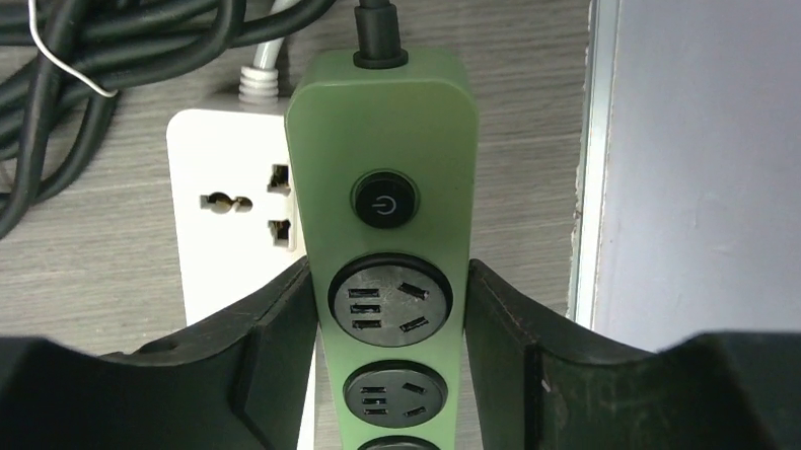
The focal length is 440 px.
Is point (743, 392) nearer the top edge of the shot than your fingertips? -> no
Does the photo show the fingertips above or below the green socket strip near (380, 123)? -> below
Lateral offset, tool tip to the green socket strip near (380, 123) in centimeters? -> 0.1 to the left
